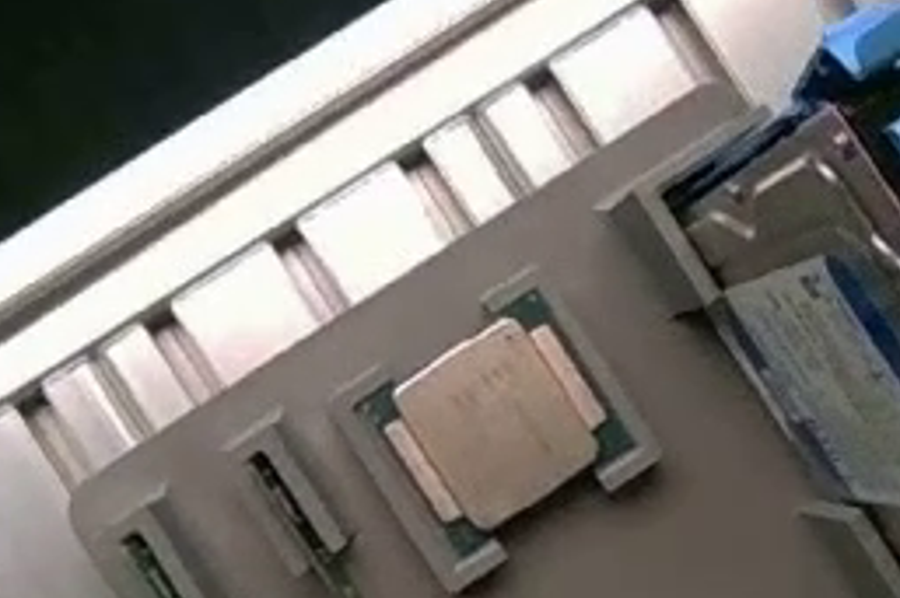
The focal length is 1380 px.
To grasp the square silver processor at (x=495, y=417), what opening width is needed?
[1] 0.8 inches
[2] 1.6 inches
[2]
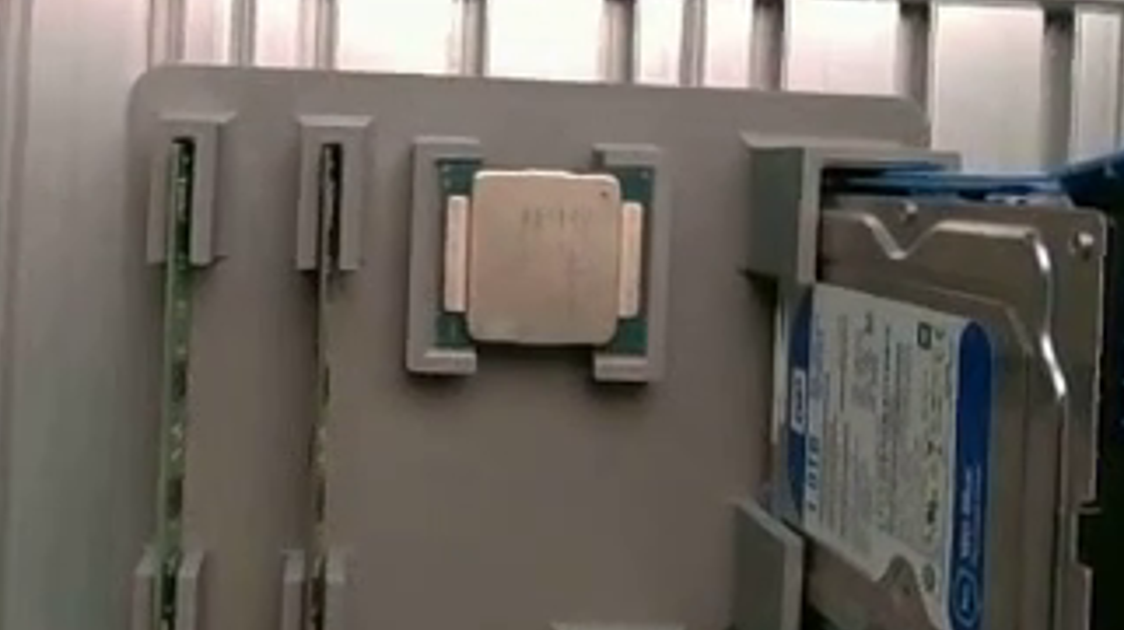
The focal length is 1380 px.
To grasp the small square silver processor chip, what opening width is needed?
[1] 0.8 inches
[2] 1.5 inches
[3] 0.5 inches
[2]
